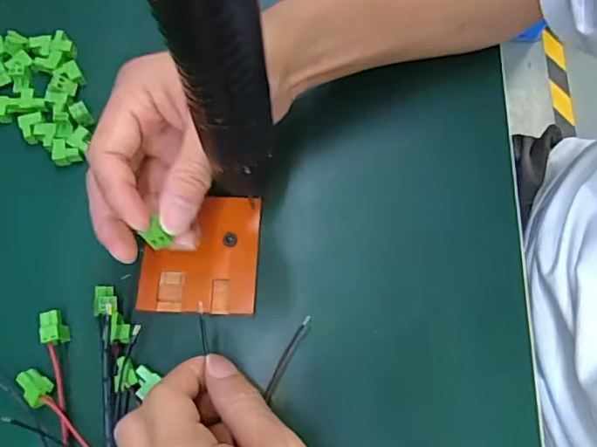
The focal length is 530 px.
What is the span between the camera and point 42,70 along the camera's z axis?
0.385 m

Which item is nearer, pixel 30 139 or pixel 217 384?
pixel 217 384

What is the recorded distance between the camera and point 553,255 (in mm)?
395

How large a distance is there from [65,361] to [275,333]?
12.8 cm

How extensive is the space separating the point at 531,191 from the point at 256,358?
1.011 feet

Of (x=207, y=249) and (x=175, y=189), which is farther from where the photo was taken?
(x=207, y=249)

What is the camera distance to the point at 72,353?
320mm

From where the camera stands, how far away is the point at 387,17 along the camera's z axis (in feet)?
1.048

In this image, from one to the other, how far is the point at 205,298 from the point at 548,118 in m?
1.210

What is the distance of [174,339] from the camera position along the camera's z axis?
0.319 meters

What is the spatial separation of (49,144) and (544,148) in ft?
1.430

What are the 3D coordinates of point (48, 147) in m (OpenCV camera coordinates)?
(-0.170, -0.051, 0.359)

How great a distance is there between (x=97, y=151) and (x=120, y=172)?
16 mm

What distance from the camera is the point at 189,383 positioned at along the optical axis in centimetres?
26.7

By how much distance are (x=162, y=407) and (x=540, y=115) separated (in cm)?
128.0

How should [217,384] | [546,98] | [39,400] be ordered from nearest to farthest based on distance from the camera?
[217,384] → [39,400] → [546,98]

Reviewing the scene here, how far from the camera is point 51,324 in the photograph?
0.311m

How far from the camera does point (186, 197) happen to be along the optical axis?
0.272 m

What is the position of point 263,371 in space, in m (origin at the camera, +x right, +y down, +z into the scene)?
(-0.021, 0.088, 0.315)

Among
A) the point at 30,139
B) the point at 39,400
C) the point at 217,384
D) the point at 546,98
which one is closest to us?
the point at 217,384

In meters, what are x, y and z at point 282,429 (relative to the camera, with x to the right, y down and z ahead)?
(-0.008, 0.097, 0.248)

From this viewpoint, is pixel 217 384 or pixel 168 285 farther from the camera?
pixel 168 285

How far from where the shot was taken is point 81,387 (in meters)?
0.313
